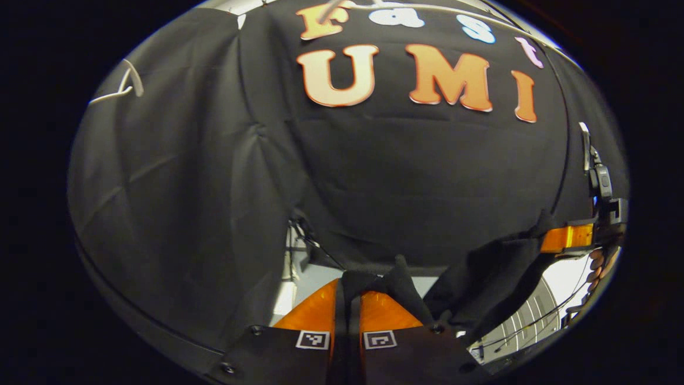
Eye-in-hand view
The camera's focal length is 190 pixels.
**Question:** From the camera's point of view, is the surface at (318, 261) or the surface at (222, 166) farther away?
**Answer:** surface at (318, 261)

**Question:** Depth of the surface at (414, 240) from the viewer, in millimetres?
**Answer:** 980

**Question:** In this image, which is closer: the surface at (360, 109) or the surface at (377, 186)?
**Answer:** surface at (360, 109)

